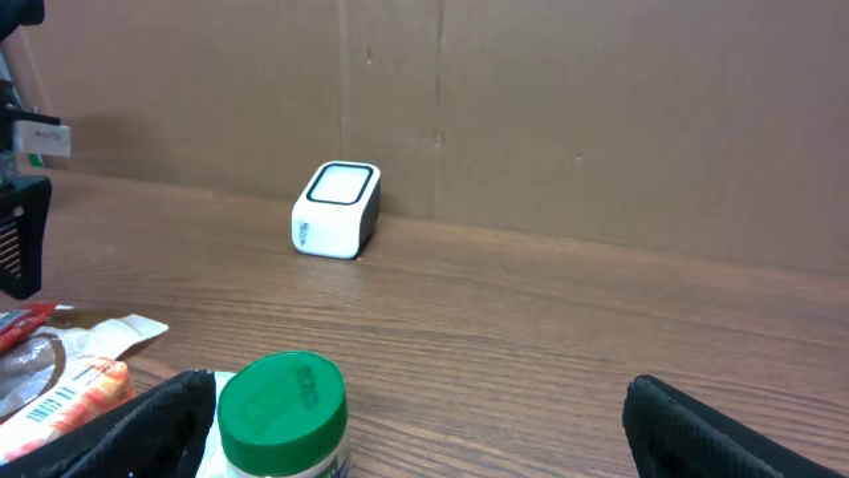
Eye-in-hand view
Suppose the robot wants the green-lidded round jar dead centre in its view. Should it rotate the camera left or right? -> left
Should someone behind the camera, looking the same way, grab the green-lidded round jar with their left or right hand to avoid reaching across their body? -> left
